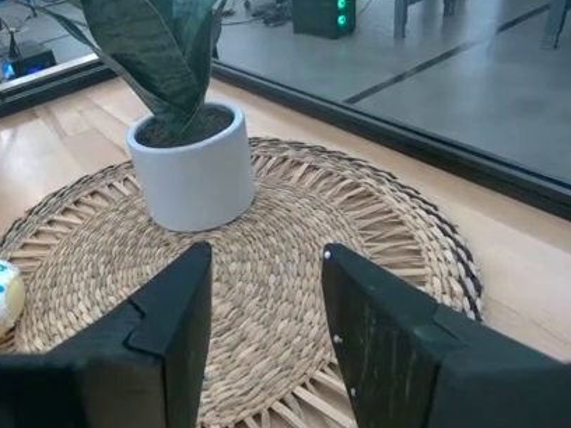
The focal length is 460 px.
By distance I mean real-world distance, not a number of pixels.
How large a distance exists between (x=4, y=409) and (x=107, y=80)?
0.772m

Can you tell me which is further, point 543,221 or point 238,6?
point 238,6

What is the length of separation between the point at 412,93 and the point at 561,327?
84.45 inches

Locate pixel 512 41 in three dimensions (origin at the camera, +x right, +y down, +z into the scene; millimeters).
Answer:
(1273, -984, 2692)

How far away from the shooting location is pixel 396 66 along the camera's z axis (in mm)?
2549

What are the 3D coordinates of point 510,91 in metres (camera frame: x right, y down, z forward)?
(1.011, -0.563, 2.178)

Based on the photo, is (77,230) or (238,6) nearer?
(77,230)

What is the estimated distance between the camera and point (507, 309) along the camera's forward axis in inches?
11.28

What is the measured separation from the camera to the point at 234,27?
11.843 feet

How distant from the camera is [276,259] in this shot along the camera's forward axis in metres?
0.330

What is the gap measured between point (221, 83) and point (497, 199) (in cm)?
41.1

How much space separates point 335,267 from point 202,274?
0.094ft

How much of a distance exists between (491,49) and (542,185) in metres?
2.600

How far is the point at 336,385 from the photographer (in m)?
0.246

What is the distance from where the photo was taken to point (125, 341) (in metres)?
0.061

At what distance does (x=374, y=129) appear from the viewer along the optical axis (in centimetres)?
46.1

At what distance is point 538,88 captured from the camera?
2.177 m

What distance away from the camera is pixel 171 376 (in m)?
0.067

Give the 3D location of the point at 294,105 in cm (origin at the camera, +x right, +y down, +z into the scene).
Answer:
(0.9, -13.1, 54.2)

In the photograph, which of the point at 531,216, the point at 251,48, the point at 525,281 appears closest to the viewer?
the point at 525,281

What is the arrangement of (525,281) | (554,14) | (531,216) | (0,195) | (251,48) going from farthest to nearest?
(251,48)
(554,14)
(0,195)
(531,216)
(525,281)

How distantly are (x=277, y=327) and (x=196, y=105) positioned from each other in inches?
6.55

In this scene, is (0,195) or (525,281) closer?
(525,281)
